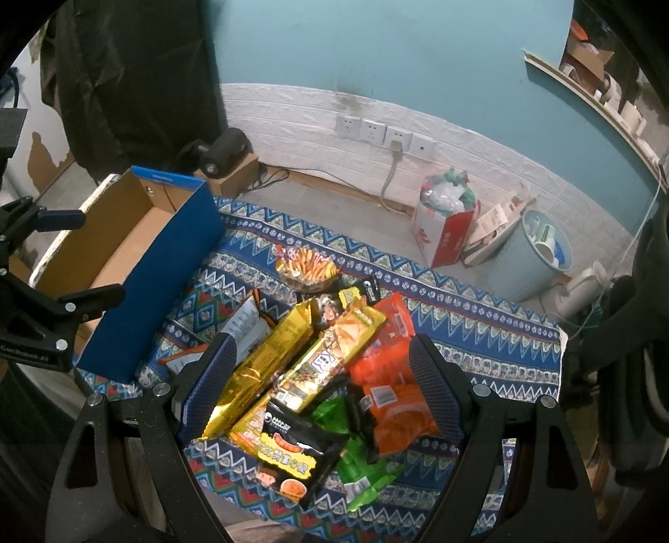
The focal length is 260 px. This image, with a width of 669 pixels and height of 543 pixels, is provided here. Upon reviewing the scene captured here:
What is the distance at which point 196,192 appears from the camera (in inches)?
12.60

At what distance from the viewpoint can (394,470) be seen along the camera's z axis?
21.2 cm

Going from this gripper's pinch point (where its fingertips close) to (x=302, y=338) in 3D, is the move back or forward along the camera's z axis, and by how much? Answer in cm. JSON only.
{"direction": "forward", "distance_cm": 16.3}

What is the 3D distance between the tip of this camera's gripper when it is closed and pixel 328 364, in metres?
0.15

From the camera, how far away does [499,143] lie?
23.06 inches

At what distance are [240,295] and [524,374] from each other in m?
0.46

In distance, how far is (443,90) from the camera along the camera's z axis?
1.809ft

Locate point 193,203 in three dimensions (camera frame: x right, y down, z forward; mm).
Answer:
(-182, -94, 321)

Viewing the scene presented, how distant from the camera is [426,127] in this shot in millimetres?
671

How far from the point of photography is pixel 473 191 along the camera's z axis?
0.69 metres

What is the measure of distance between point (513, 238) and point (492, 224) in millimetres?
87

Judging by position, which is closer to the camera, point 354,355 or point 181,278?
point 354,355

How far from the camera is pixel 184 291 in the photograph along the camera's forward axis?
357mm

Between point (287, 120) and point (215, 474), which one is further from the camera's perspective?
point (287, 120)

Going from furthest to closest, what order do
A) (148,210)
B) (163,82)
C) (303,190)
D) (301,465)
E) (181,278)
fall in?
1. (303,190)
2. (163,82)
3. (148,210)
4. (181,278)
5. (301,465)

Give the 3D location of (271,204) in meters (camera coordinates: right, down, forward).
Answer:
(-0.209, -0.263, 0.996)

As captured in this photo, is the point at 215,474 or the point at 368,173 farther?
the point at 368,173

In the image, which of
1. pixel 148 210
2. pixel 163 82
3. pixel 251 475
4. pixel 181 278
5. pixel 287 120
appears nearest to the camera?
pixel 251 475

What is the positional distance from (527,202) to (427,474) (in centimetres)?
80.0

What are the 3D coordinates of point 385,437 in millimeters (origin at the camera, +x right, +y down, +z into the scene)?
(60, 163, 209)

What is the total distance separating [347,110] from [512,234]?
0.68 meters

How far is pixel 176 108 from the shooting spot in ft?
2.20

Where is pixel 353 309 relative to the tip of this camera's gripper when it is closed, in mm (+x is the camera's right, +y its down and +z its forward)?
(32, 7, 154)

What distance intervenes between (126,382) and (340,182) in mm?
969

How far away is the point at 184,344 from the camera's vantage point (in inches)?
11.91

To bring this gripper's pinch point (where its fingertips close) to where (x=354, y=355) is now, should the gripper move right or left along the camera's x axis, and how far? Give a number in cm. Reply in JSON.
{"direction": "right", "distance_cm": 3.2}

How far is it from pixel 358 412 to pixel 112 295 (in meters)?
0.26
